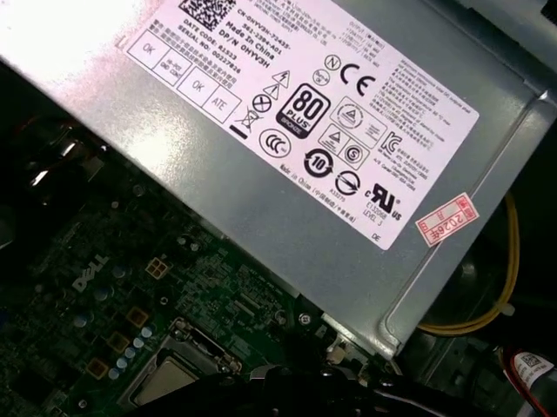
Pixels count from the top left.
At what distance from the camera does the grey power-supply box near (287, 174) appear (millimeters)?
About 80 millimeters.
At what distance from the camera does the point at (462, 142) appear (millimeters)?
About 84 millimeters.
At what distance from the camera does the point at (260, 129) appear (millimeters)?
About 81 millimeters.
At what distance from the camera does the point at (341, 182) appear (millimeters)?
About 81 millimeters.
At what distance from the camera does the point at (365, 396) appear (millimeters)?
About 97 millimeters.
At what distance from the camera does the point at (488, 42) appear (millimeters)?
About 86 millimeters.
